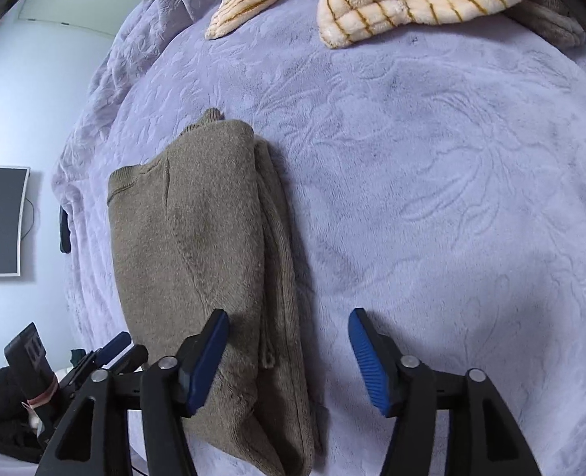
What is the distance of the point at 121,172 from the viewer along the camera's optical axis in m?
0.215

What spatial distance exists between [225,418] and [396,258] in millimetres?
132

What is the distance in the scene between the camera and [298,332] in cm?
13.6

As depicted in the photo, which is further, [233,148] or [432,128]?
[233,148]

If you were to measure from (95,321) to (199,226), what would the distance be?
1.759ft

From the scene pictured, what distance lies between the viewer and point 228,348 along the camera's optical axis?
12.1 cm

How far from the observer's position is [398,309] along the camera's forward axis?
0.390ft

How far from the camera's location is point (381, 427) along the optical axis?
0.113m

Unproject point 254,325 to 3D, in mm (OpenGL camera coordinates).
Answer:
(-21, -47, -127)

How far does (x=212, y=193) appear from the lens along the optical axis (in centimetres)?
14.2

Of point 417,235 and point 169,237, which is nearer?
point 417,235

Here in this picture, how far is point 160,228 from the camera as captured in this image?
168 mm

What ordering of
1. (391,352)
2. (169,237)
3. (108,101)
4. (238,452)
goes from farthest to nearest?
(108,101) > (169,237) > (238,452) > (391,352)

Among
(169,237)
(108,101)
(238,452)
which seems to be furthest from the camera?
(108,101)

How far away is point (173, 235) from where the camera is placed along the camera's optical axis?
0.156 metres

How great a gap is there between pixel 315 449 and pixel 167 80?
1.558ft

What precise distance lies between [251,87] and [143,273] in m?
0.184

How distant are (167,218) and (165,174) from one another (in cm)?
3.9

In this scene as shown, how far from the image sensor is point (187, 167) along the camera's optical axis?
6.12 inches

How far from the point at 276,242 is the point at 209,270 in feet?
0.141

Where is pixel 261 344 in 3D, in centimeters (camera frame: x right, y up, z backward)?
(-1.7, -6.0, -13.0)

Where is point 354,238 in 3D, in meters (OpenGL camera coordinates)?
(0.034, 0.000, -0.135)

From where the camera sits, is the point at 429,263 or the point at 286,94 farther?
the point at 286,94
